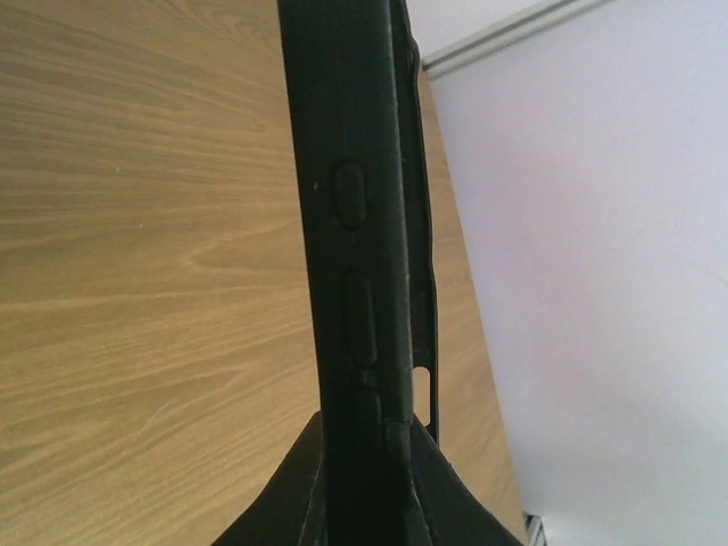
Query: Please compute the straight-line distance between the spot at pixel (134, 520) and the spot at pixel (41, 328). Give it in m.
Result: They're about 0.098 m apart.
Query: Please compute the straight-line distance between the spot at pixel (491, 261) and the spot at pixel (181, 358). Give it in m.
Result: They're about 0.536 m apart.
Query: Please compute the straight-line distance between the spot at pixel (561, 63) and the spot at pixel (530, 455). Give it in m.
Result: They're about 0.578 m apart.
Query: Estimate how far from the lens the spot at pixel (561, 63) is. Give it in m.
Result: 0.599 m from the camera.
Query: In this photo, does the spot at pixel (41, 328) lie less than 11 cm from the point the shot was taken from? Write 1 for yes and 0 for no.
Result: 0
